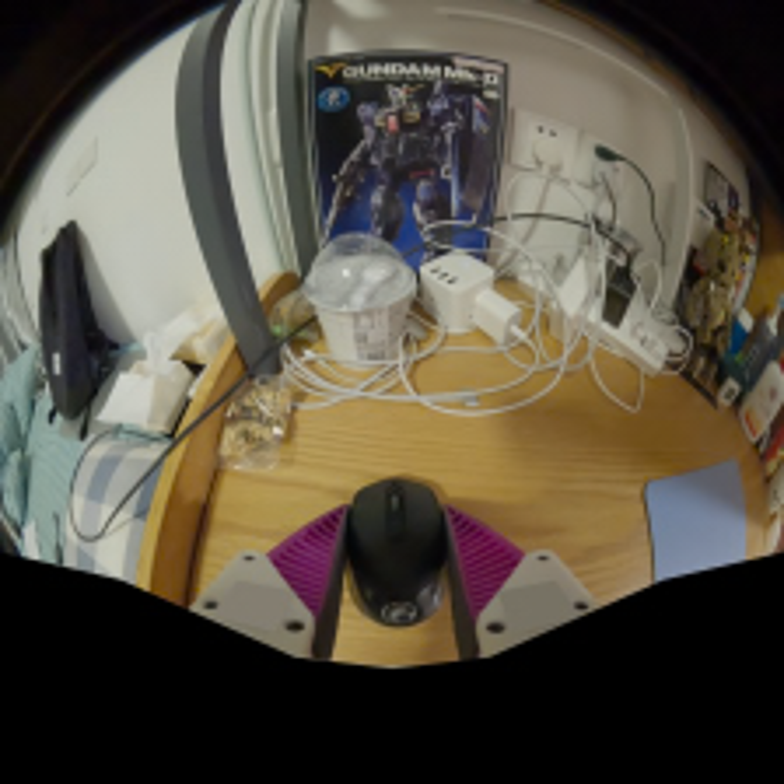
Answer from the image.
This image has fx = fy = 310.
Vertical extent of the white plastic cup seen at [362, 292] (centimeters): 10.7
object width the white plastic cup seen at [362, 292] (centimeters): 8.1
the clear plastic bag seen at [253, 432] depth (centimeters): 22.8
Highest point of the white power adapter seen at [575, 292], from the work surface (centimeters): 9.1
